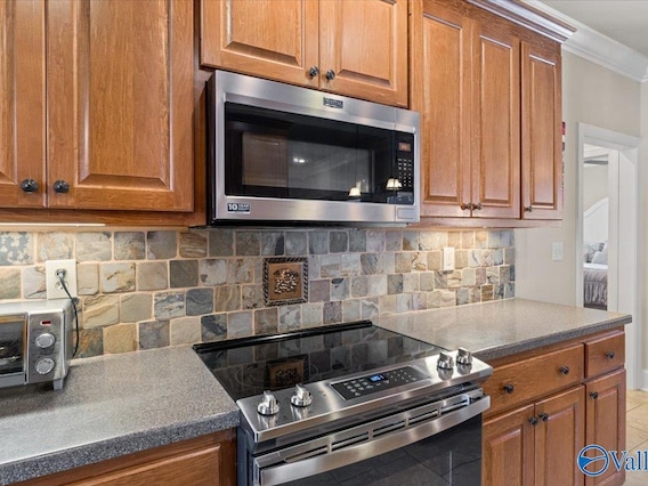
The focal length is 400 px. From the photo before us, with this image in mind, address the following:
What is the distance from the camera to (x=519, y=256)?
7.86 ft

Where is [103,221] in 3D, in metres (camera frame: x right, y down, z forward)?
(-0.59, -0.06, 1.08)

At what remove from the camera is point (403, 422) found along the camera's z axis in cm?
109

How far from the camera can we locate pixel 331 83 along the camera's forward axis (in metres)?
1.36

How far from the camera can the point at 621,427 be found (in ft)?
6.22

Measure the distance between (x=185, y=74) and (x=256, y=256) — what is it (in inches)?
27.2

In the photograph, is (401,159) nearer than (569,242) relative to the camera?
Yes

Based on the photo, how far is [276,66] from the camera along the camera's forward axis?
4.15ft

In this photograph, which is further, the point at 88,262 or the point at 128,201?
the point at 88,262

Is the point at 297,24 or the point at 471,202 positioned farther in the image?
the point at 471,202

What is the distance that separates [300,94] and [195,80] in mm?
309

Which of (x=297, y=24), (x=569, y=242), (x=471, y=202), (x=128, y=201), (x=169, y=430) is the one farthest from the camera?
(x=569, y=242)

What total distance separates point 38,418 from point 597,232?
8192 mm

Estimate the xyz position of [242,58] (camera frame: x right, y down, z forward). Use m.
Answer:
(-0.24, -0.55, 1.21)

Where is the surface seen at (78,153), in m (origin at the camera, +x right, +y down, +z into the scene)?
(-0.62, -0.23, 1.02)

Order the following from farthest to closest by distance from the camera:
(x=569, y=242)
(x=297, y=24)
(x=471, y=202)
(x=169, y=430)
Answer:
(x=569, y=242) > (x=471, y=202) > (x=297, y=24) > (x=169, y=430)

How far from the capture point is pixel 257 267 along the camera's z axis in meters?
1.58

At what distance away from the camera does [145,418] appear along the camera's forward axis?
903 mm

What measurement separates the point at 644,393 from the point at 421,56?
10.8 ft

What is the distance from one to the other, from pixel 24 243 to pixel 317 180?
35.7 inches

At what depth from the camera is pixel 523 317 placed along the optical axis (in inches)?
73.2

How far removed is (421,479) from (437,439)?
118 mm

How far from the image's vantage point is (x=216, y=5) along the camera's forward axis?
1167mm
